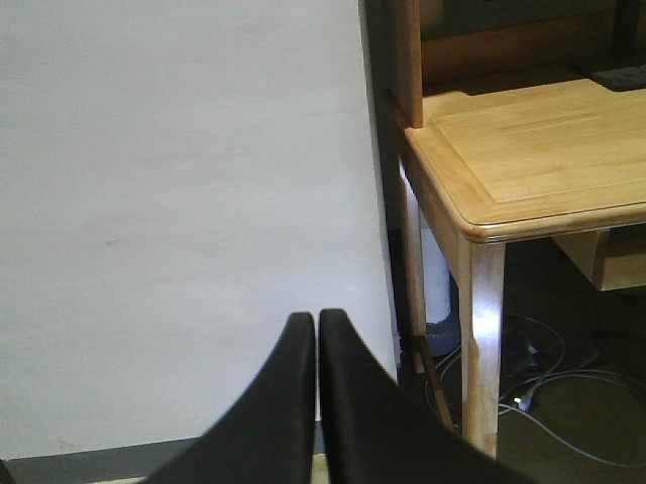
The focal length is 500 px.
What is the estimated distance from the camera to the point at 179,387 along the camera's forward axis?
3.347 ft

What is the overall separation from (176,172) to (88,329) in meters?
0.374

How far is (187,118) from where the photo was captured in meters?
0.745

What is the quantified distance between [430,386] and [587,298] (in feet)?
2.022

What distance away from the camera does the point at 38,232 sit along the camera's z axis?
83.4cm

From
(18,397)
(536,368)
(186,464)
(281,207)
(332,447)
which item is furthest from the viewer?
(536,368)

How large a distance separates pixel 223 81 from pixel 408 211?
0.479 meters

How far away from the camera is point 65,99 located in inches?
28.56

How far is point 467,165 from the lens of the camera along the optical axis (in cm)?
62.8

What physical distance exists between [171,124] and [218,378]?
53.2 centimetres

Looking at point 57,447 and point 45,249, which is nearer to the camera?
point 45,249

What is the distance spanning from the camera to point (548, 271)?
1.546m

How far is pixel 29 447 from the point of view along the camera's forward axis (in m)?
1.104

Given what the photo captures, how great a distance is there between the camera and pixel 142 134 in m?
0.756

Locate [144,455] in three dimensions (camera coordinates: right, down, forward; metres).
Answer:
(-0.374, 0.525, 1.131)

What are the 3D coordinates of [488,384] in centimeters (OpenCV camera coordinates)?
(22.8, 21.3, 65.8)

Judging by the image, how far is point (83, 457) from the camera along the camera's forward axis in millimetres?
1122

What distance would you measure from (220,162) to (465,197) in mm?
388

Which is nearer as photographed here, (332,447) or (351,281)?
(332,447)

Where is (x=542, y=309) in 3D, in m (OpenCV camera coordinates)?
(0.645, 0.249, 1.422)

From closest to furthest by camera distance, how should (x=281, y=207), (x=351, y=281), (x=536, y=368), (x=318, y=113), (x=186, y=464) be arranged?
1. (x=186, y=464)
2. (x=318, y=113)
3. (x=281, y=207)
4. (x=351, y=281)
5. (x=536, y=368)

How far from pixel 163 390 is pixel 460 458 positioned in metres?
1.060

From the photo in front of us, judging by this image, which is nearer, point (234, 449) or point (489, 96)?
point (234, 449)
